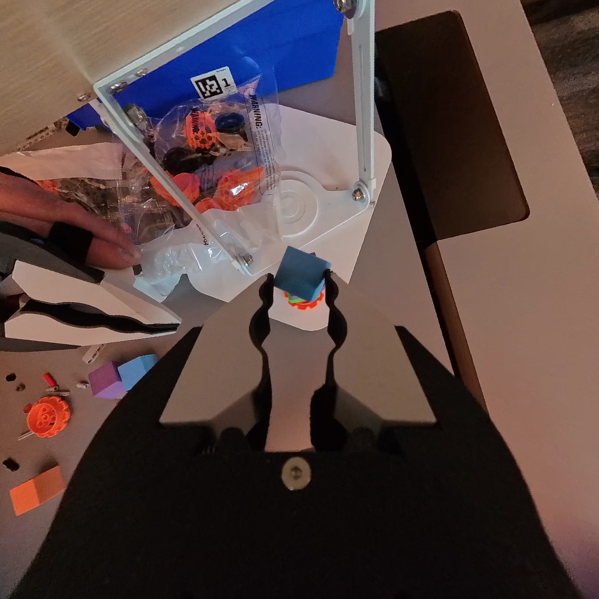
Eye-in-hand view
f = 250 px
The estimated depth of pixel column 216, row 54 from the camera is 23.3 cm.
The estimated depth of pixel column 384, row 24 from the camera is 28.9 cm.
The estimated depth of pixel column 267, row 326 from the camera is 11.5 cm.
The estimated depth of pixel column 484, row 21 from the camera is 27.8 cm.
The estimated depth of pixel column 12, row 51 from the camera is 7.4 cm.
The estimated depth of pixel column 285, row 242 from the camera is 26.1 cm.
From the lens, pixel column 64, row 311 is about 18.0 cm away.
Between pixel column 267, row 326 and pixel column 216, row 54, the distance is 27.3 cm.
